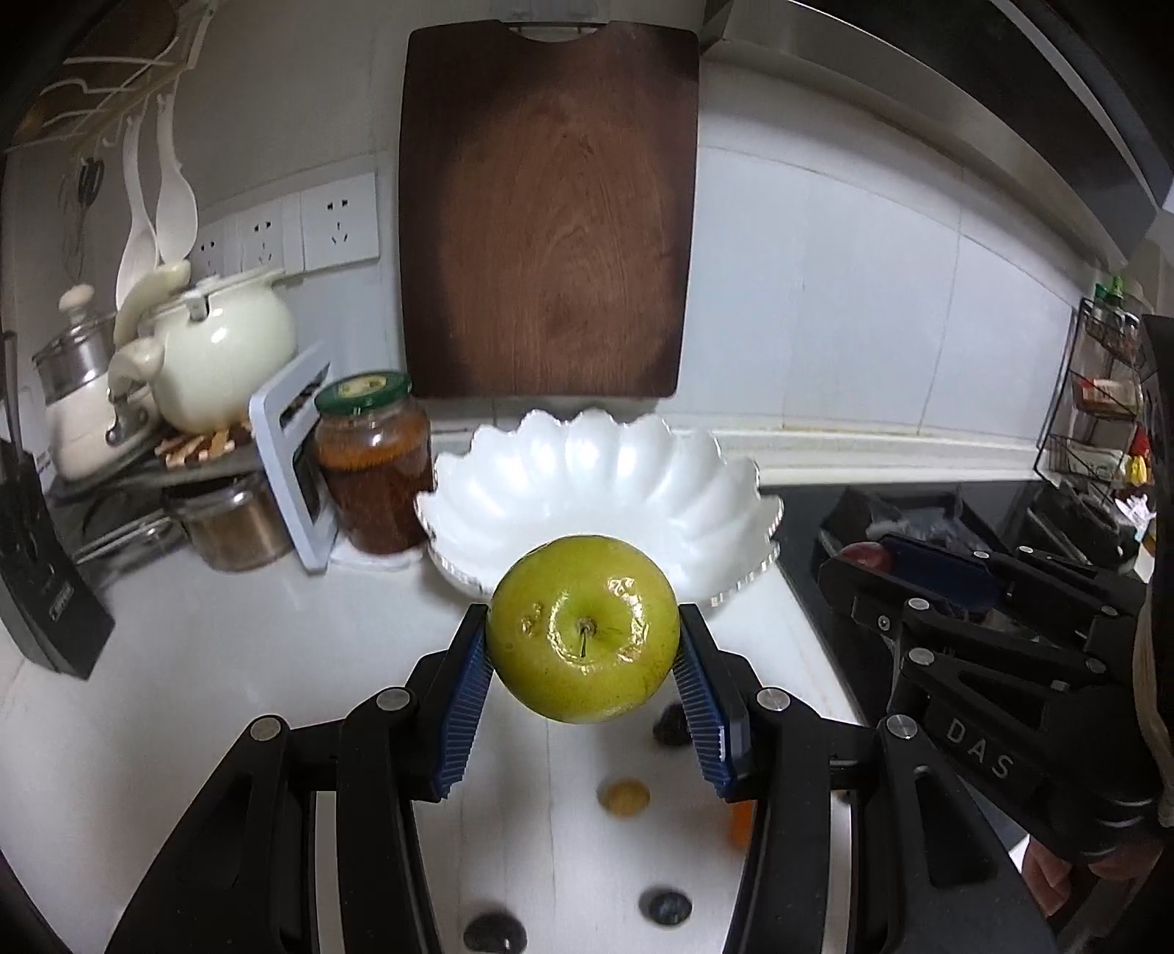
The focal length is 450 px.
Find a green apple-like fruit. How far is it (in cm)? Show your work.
Position in the image: (585, 624)
Opposite edges: (486, 629), (679, 629)
Size in the image = 679 - 486 = 193 px
True size ≈ 4.3 cm
Distance = focal length · true size / size in the image = 450 · 4.3 / 193 = 10.0 cm
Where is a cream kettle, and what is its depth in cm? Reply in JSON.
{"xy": [210, 343], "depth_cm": 25.1}
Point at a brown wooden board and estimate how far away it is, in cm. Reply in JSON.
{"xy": [548, 164], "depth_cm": 31.1}
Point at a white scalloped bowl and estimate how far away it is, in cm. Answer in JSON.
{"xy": [662, 492], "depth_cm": 44.1}
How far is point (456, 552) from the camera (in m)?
0.321
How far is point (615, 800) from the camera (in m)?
0.196
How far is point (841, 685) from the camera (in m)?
0.265
